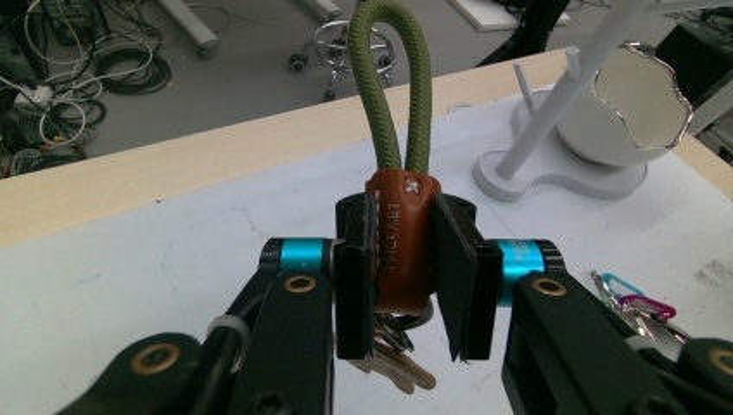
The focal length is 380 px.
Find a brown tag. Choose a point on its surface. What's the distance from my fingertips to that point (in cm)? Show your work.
Where the fingertips would meet: at (398, 232), depth ≈ 11.4 cm
Brown tag: at (405, 189), depth ≈ 11.1 cm
Ahead = object depth − fingertip depth = 11.1 − 11.4 = -0.3 cm
Right of the fingertips ≈ 0.2 cm
Down from the fingertips ≈ -1.3 cm
Total distance = √(ahead² + right² + down²) = √((-0.3)² + 0.2² + (-1.3)²) = 1.3 cm
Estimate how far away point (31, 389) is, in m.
0.22
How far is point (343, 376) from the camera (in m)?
0.26
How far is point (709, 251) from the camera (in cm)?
40.5
